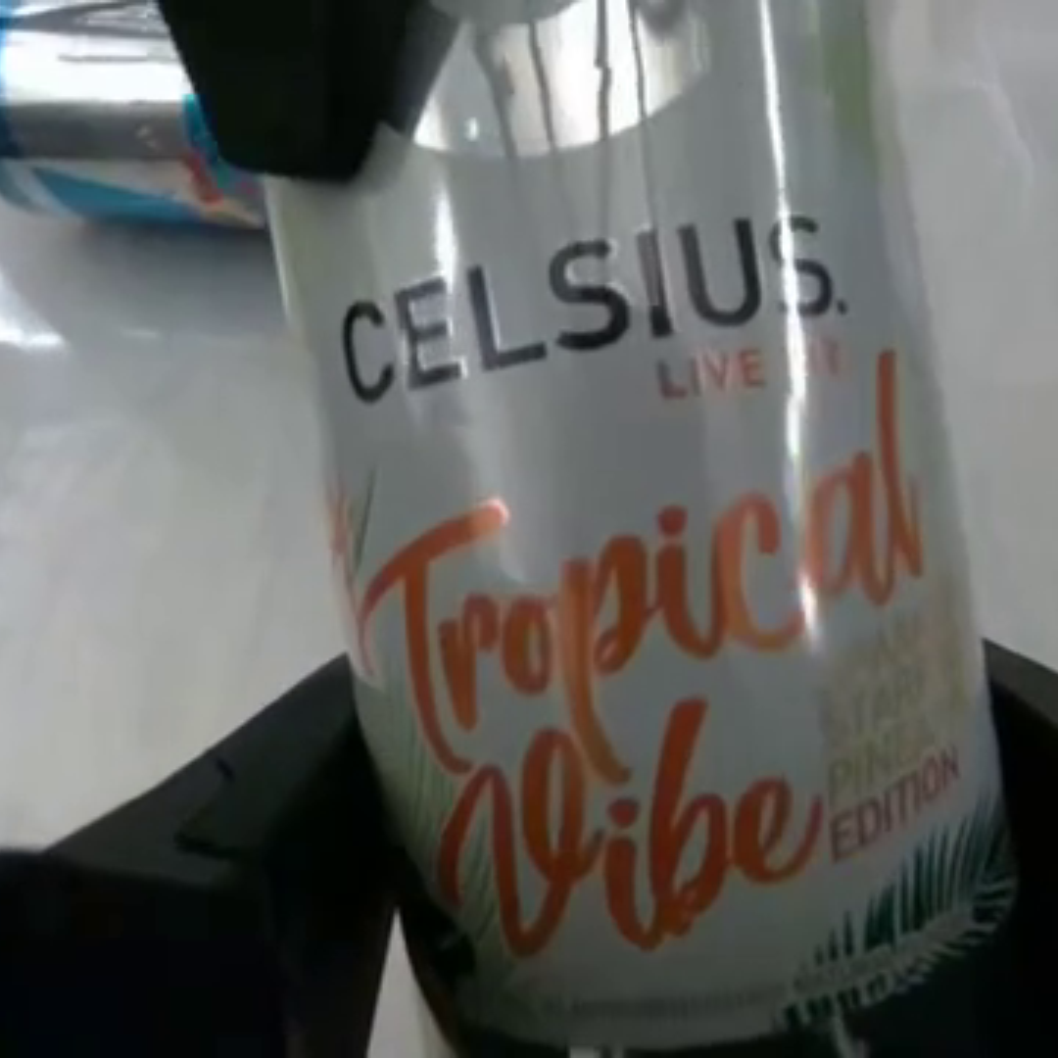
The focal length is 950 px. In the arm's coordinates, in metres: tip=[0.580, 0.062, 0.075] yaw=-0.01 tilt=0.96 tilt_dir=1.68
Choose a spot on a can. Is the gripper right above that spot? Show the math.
Can: pixel (603, 277)
Where the gripper would land: (679, 686)
Error right in the picture ≈ 0.000 m
Error up in the picture ≈ 0.002 m
Picture right, in the arm's axes = (cos(yaw), sin(yaw)) = (cos(-0.01), sin(-0.01)) = (1.000, -0.010)
Picture up, in the arm's axes = (-sin(yaw), cos(yaw)) = (0.010, 1.000)
Move = error right × picture right + error up × picture up = 0.000 × (1.000, -0.010) + 0.002 × (0.010, 1.000) = (0.000, 0.002) m
Goal = tip + move = (0.580, 0.062) + (0.000, 0.002) = (0.580, 0.064) m
Length of the move = √(0.000² + 0.002²) = 0.002 m
Lined up (within 0.02 m)? 0.002 < 0.02, so yes
